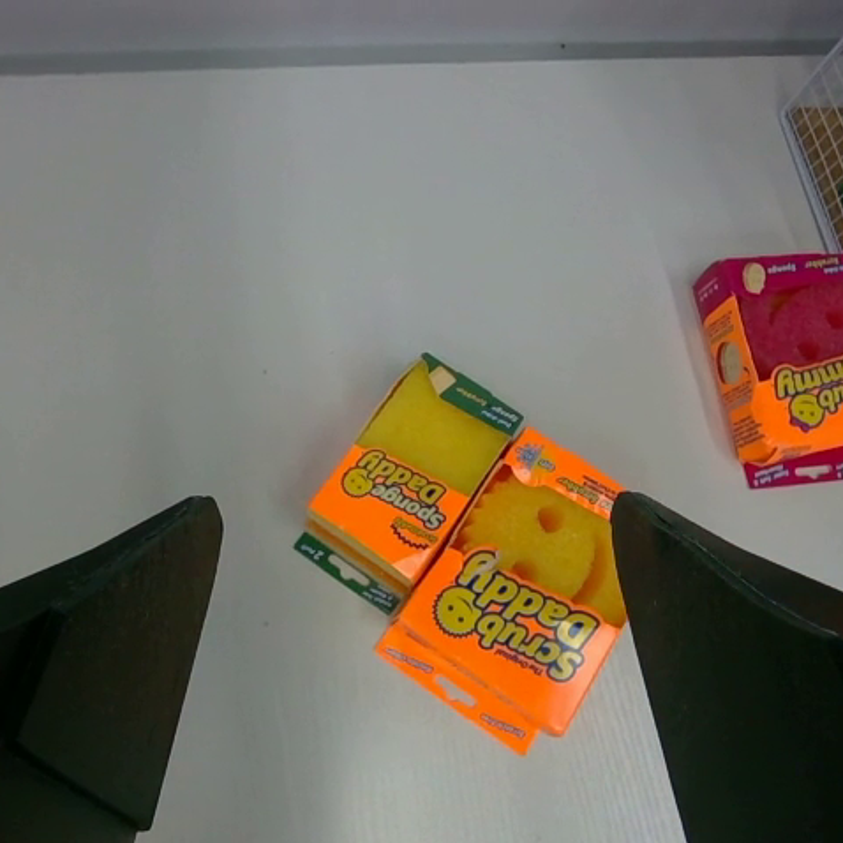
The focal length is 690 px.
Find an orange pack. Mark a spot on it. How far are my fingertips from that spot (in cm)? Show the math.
Where the fingertips would meet: pixel (413, 513), depth ≈ 14.9 cm
Orange pack: pixel (508, 630), depth ≈ 36.1 cm
Forward = object depth − fingertip depth = 36.1 − 14.9 = 21.2 cm
Right of the fingertips ≈ 5.1 cm
Down from the fingertips ≈ 8.9 cm
Straight-line distance = √(forward² + right² + down²) = √(21.2² + 5.1² + 8.9²) = 23.6 cm
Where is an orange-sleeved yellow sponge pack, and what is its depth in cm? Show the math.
Position in the image: (397, 492)
Edge pixels: (339, 577), (473, 383)
Size in pixels = √((473 − 339)² + (577 − 383)²) = 236 px
True size ≈ 13.7 cm
Distance = focal length × true size ÷ size in pixels = 690 × 13.7 ÷ 236 = 40.1 cm
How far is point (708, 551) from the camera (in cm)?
10.6
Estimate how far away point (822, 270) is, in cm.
46.7
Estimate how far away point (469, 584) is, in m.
0.37
